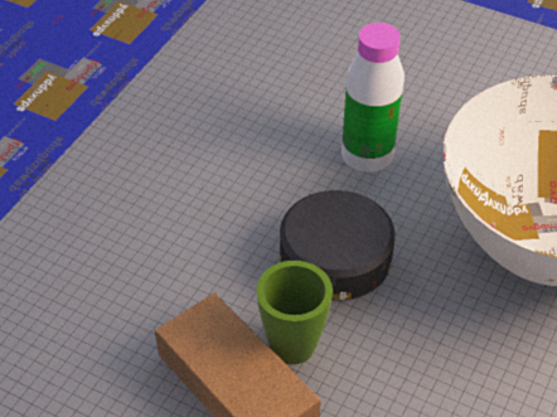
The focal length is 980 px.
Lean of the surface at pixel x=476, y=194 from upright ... 37 deg
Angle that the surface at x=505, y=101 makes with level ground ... 73 deg
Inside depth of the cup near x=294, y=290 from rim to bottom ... 0.060 m
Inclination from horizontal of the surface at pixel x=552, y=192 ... 49 deg
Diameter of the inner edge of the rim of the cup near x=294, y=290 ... 0.041 m
